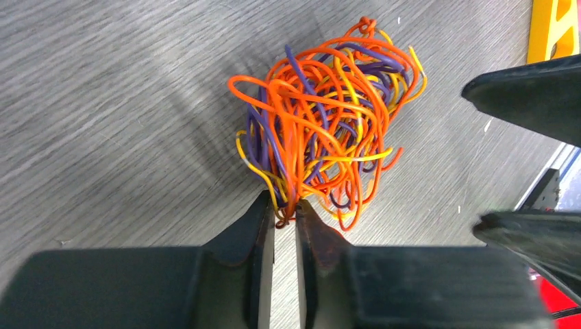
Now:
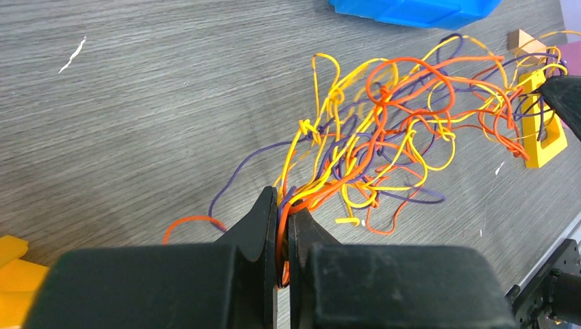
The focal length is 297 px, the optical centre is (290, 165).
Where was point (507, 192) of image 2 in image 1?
[495, 147]
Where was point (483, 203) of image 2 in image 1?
[465, 174]
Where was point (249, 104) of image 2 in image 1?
[34, 209]
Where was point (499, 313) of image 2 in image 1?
on the gripper
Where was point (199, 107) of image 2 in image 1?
out of view
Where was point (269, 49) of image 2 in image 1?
[37, 74]
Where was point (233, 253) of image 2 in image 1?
on the gripper
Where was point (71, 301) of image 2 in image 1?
on the gripper
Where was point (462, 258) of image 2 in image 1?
on the gripper
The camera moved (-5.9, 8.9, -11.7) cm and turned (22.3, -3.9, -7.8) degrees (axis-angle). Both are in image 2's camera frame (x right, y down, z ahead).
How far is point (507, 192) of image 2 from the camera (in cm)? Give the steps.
Match in image 1: (495, 147)
Lens distortion: small
With the camera's turn undone = (495, 147) rotated by (-22.3, 3.9, 7.8) degrees = (536, 303)
Parallax in y = 303 - 192 = 111 px
Pixels from centre = 303 - 165 = 138 px
Depth = (focal length * move down - pixels from centre * move ahead) / parallax = (297 * 8.9 - 138 * (-11.7)) / 111 = (2643.3 - (-1614.6)) / 111 = 4257.9 / 111 = 38.4 cm
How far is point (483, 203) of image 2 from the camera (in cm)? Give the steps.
Match in image 1: (465, 174)
Lens distortion: small
With the camera's turn undone = (465, 174) rotated by (-22.3, 3.9, 7.8) degrees = (504, 331)
Parallax in y = 331 - 203 = 128 px
Pixels from centre = 331 - 165 = 166 px
Depth = (focal length * move down - pixels from centre * move ahead) / parallax = (297 * 8.9 - 166 * (-11.7)) / 128 = (2643.3 - (-1942.2)) / 128 = 4585.5 / 128 = 35.8 cm
